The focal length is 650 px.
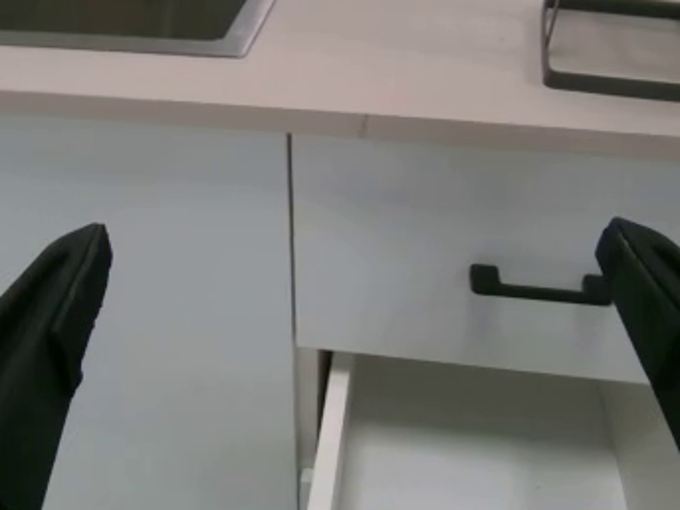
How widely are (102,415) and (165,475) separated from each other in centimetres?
11.4

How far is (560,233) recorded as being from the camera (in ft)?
1.521

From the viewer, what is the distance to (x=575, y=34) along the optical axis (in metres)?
0.504

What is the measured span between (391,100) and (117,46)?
20.9 centimetres

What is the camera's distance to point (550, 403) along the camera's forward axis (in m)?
0.737

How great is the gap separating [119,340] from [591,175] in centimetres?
41.7

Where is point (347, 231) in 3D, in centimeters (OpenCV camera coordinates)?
(0.5, -1.7, 47.9)

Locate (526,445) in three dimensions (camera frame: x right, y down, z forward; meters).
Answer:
(0.199, 0.206, 0.699)

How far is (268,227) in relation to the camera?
485 mm

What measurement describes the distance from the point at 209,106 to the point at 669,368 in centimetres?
34.7

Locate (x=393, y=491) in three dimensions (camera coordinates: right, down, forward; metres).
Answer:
(0.054, 0.241, 0.655)

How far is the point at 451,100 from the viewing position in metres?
0.420

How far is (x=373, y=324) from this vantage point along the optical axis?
53.8 cm

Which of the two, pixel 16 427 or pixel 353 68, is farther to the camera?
pixel 353 68

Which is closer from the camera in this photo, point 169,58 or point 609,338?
point 169,58

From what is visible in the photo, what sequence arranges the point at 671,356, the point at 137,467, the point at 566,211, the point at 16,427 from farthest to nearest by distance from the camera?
the point at 137,467 > the point at 566,211 > the point at 671,356 > the point at 16,427

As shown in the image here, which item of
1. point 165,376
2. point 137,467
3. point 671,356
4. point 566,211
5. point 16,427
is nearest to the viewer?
point 16,427

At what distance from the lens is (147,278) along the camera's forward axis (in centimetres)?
53.2

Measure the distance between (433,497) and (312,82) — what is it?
0.435 metres

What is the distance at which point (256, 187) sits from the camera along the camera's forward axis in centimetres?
46.2

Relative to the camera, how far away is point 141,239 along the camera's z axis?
0.505 metres

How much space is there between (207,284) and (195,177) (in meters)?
0.104

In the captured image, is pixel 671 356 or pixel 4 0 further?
pixel 4 0
